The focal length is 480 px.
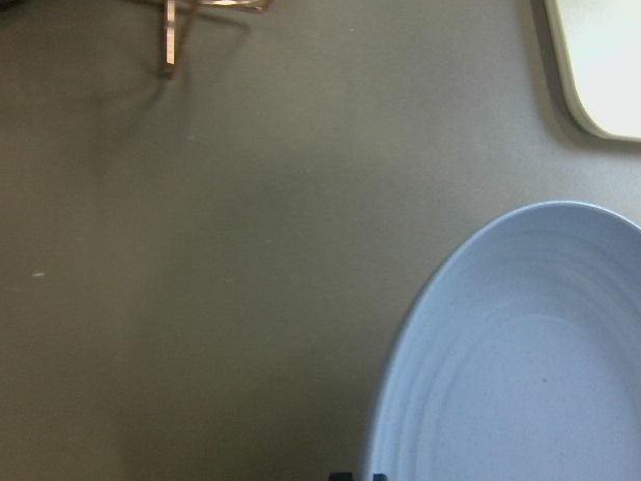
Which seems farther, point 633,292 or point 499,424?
point 633,292

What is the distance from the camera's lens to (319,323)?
8.82 inches

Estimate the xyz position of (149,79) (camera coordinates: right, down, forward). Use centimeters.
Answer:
(-7.5, -7.1, 21.2)

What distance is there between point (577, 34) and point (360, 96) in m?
0.213

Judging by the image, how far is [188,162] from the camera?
0.212m

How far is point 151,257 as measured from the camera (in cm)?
19.7

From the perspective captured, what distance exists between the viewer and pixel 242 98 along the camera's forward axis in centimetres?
23.0

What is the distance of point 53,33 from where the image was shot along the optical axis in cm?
19.8

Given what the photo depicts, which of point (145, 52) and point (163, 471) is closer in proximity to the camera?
point (163, 471)

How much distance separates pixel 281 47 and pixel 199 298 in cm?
13.3

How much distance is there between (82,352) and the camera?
0.180 meters

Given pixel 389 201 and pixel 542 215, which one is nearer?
pixel 542 215

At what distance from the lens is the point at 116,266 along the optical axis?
7.50 inches

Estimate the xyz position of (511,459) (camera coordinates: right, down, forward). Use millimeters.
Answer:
(76, 88, 191)

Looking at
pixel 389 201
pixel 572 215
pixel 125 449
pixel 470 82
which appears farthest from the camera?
pixel 470 82

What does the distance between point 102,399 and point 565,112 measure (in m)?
0.335

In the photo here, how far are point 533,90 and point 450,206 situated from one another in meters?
0.121

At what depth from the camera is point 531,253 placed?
20.2 cm

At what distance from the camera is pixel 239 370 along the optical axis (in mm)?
204

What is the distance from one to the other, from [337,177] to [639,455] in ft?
0.629

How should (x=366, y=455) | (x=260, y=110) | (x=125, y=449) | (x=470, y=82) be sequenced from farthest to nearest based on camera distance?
1. (x=470, y=82)
2. (x=260, y=110)
3. (x=125, y=449)
4. (x=366, y=455)

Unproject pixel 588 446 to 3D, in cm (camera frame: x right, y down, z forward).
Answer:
(11.7, 9.0, 20.8)

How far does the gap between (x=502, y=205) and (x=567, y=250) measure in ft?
0.290
